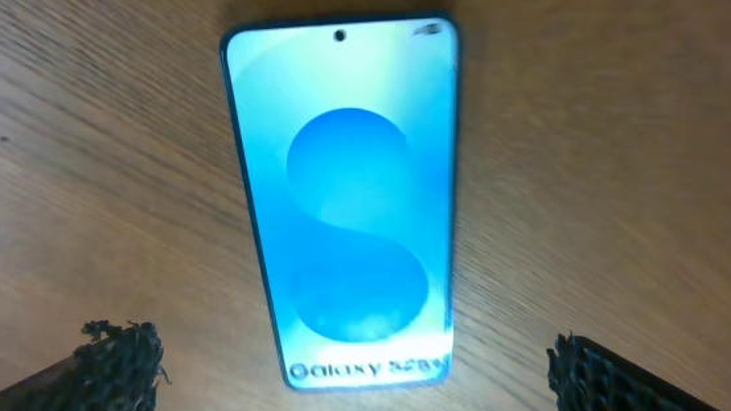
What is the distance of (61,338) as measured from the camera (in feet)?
0.616

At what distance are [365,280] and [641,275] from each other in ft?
0.413

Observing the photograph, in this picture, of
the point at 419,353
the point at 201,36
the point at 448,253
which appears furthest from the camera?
the point at 419,353

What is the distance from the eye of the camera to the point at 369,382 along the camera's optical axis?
198 mm

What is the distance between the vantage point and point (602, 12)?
0.144 meters

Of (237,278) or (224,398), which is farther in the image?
(224,398)

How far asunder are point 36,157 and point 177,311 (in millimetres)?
80

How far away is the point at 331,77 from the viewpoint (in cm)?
13.9

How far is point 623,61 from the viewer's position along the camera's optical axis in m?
0.151

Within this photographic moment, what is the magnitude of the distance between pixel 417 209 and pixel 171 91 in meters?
0.096

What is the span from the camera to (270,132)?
14.6cm

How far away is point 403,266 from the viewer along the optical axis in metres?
0.172

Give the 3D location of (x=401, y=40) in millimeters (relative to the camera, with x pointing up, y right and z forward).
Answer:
(52, 11, 135)

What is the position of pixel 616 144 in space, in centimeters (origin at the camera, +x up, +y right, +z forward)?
(2.3, 9.7, 16.4)

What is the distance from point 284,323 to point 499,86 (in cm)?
12.6

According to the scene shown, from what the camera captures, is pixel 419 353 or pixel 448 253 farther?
pixel 419 353

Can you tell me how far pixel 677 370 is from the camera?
22.0 cm

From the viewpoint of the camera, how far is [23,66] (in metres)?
0.140

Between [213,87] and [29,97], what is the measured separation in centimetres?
6.2

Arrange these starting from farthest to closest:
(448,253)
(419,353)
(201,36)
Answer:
(419,353) > (448,253) > (201,36)

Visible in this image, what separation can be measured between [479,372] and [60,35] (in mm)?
220

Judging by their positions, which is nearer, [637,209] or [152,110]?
[152,110]

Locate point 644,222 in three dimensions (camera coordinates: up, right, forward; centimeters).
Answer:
(-0.7, 11.8, 18.0)
